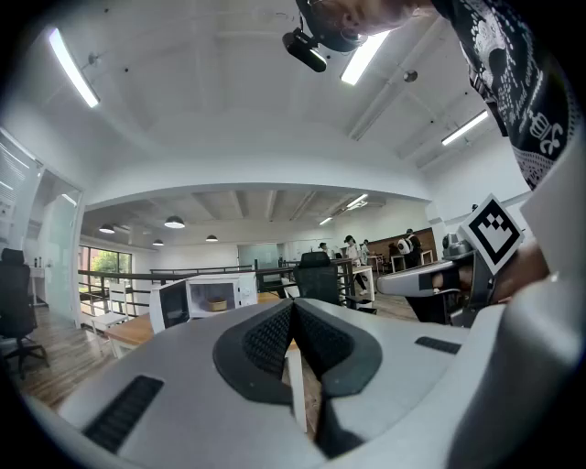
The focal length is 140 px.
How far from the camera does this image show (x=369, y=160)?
2.468 metres

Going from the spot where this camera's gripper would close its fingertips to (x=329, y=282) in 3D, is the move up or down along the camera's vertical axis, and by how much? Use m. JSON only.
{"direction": "down", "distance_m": 0.516}

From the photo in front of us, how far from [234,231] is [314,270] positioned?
515.5 cm

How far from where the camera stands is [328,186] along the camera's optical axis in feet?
6.831

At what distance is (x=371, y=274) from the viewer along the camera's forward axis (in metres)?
2.510

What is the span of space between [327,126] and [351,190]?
4.764 feet

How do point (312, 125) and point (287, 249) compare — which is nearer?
point (312, 125)

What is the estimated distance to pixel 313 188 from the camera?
209.6cm

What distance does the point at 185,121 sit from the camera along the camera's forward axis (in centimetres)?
171.9

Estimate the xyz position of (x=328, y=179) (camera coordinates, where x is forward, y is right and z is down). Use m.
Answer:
(2.086, 0.573, -0.823)

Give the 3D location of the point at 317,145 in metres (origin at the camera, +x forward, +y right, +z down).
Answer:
(2.218, 0.447, -1.549)

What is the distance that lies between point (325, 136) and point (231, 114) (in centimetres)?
179.8

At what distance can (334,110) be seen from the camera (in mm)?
2064

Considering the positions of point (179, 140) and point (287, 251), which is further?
point (287, 251)

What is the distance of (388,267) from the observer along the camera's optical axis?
14.593 feet

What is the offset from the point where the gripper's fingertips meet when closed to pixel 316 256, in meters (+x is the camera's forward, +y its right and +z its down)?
(1.445, 0.268, 0.239)

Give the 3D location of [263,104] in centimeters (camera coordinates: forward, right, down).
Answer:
(192.6, -51.8, -226.8)

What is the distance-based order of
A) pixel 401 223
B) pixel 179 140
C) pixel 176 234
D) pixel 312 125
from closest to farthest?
pixel 179 140
pixel 312 125
pixel 401 223
pixel 176 234

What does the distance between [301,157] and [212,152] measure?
4.546 feet

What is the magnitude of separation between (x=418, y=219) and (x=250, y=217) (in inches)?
252.83

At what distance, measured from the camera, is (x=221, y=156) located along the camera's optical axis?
1.759 meters

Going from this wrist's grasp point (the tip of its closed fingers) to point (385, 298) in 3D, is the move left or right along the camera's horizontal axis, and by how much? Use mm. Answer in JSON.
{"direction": "right", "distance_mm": 1948}

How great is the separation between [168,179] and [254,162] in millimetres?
1267

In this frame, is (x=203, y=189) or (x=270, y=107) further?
(x=270, y=107)

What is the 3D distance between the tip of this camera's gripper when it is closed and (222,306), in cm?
84.6

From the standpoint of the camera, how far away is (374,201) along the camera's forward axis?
4.620 m

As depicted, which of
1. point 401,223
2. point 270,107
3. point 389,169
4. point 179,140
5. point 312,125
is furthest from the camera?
point 401,223
